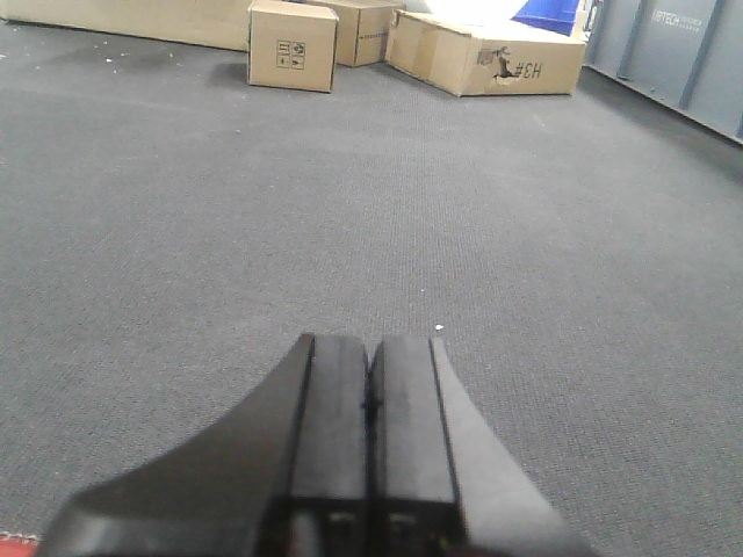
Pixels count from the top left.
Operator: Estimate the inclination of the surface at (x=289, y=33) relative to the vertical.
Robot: 6 deg
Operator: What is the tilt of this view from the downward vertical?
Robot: 59 deg
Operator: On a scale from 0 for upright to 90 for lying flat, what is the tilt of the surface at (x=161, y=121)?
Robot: 90 deg
